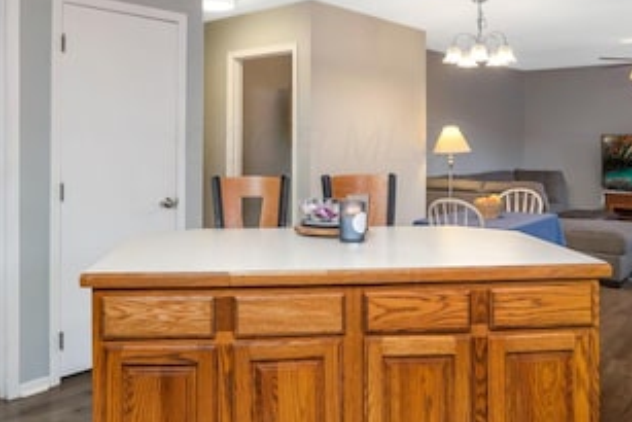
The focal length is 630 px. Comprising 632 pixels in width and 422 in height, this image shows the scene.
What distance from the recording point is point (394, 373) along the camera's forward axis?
195 cm

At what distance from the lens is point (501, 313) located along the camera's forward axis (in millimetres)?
1942

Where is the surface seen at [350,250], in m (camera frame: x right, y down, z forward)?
(0.12, 0.12, 2.18)

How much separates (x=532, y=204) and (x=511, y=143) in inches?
156

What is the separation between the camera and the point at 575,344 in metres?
1.97

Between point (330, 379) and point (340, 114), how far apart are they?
10.8 ft

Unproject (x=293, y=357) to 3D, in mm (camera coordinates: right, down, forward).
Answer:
(-66, 418, 1908)

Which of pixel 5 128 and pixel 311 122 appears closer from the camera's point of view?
pixel 5 128

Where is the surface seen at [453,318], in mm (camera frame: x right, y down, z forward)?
(409, 310, 1934)

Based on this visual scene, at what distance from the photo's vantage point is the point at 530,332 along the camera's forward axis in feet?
6.42

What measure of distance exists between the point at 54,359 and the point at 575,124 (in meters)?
7.90

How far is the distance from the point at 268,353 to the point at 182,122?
2.20m

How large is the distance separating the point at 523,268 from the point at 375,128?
3.55 meters

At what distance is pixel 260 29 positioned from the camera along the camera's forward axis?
495 centimetres

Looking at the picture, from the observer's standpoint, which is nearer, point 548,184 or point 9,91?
point 9,91

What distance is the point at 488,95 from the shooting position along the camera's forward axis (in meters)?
8.71

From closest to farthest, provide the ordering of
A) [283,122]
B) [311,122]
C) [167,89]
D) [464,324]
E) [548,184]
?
[464,324], [167,89], [311,122], [283,122], [548,184]

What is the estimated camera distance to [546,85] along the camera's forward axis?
9.30 m

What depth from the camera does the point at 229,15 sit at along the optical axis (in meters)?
5.10

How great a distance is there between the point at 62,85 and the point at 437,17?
3.27 metres

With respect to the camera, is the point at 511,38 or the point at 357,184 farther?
the point at 511,38

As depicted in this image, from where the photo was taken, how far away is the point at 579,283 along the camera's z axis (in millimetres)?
1947

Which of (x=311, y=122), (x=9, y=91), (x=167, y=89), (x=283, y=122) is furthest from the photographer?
(x=283, y=122)
